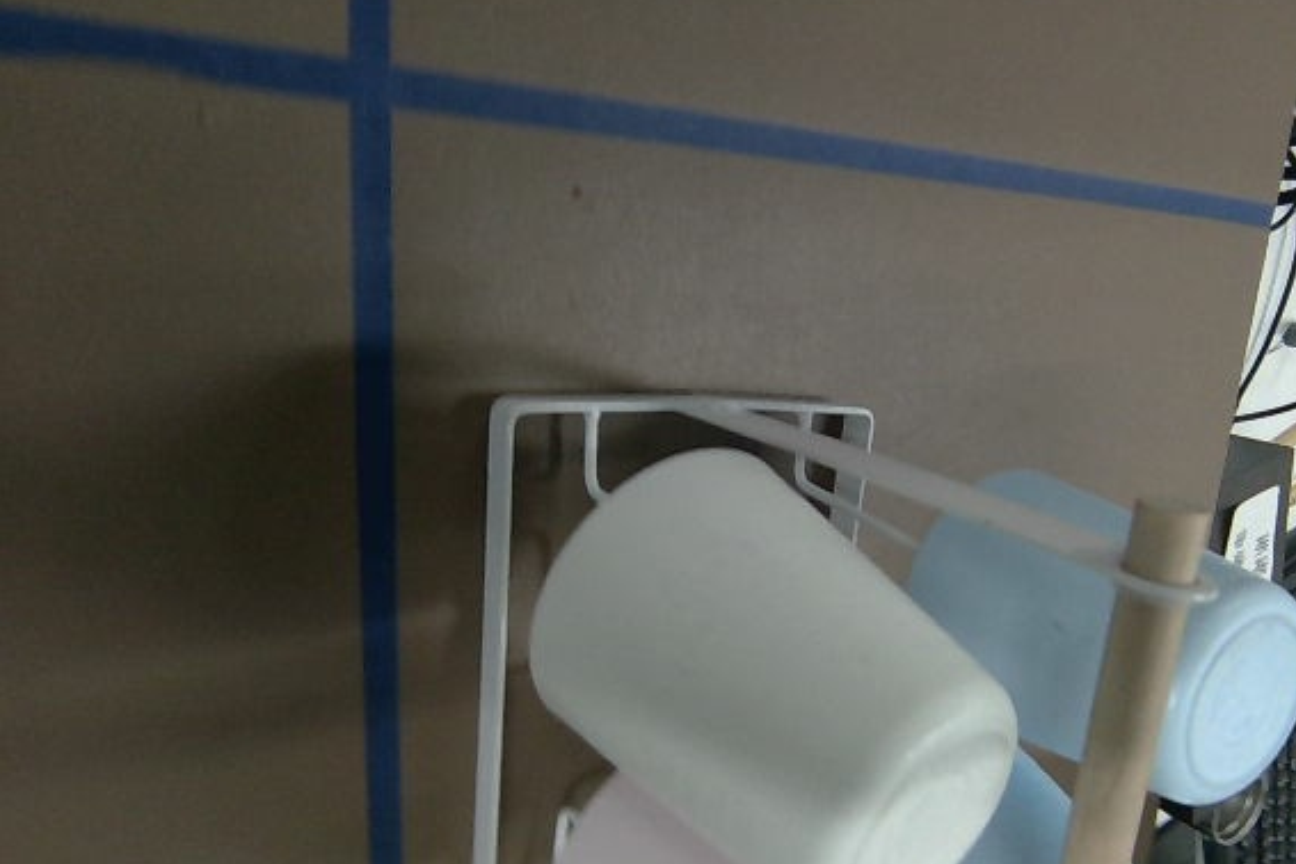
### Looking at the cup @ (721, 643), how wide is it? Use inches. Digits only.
2.5

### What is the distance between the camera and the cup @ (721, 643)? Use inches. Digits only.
8.1

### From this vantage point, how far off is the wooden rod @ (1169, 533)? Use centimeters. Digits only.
19.3

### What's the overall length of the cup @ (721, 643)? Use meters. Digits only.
0.103

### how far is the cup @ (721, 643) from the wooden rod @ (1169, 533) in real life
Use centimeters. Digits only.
8.6

